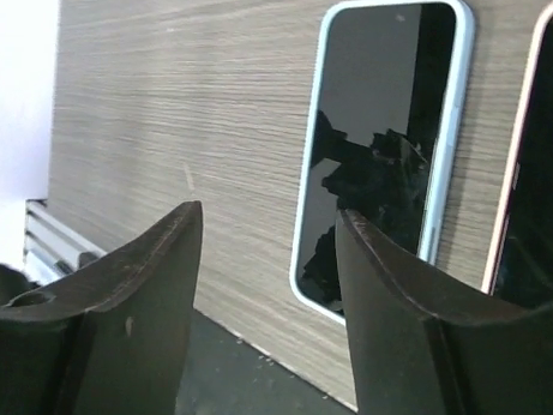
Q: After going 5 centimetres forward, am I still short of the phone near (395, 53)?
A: Yes.
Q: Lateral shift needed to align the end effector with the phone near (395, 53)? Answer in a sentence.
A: To line the gripper up with the phone near (395, 53), it needs to move 6.0 centimetres to the right.
